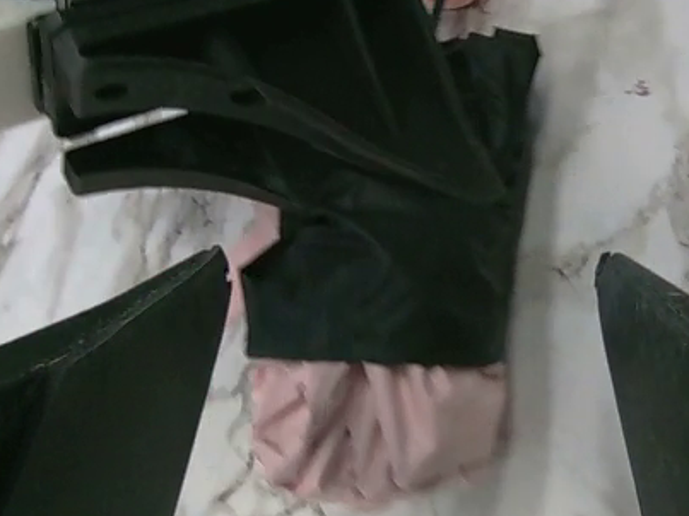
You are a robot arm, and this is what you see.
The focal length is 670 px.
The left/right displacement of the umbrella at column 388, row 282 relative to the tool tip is 0.7 centimetres to the left.
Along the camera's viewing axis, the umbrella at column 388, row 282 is 17.6 centimetres out.
